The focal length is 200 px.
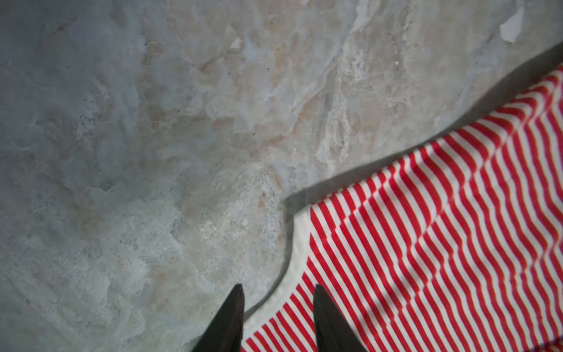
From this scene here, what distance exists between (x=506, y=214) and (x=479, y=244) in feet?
0.098

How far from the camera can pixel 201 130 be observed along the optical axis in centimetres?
14.7

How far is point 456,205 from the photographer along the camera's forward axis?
0.158 meters

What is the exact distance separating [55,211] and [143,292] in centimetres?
9.2

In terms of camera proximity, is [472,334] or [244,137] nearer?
[244,137]

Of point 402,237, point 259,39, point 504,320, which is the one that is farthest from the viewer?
point 504,320

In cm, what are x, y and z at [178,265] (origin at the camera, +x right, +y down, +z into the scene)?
(-8.4, 6.8, 16.7)

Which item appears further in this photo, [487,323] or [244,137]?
[487,323]

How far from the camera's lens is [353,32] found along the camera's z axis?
0.446 feet

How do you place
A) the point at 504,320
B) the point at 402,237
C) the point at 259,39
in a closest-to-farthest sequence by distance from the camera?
the point at 259,39, the point at 402,237, the point at 504,320

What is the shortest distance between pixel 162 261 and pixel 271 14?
19.6 cm

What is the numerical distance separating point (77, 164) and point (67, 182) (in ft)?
0.055

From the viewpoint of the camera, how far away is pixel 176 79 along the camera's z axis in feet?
0.461

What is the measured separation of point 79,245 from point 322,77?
0.231m

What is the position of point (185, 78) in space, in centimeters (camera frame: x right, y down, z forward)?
(-6.6, -6.8, 14.1)

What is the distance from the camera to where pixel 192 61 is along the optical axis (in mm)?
139

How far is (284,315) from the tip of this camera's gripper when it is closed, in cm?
10.3

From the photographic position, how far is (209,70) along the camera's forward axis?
0.140 meters

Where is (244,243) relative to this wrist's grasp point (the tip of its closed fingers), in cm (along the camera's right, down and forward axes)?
(-2.7, -0.2, 7.0)

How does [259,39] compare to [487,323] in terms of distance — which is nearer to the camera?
[259,39]

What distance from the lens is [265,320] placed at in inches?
6.97

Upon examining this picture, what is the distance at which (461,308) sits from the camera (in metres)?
0.177

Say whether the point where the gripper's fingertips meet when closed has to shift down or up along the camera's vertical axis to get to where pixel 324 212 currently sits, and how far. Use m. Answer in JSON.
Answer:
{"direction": "up", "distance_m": 0.028}

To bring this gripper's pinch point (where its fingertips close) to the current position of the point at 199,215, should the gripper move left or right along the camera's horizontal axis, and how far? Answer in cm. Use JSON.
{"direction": "left", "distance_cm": 6.2}

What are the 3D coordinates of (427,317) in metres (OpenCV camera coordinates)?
(0.136, 0.116, 0.179)

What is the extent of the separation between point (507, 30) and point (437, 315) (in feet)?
0.706

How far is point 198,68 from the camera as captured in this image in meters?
0.139
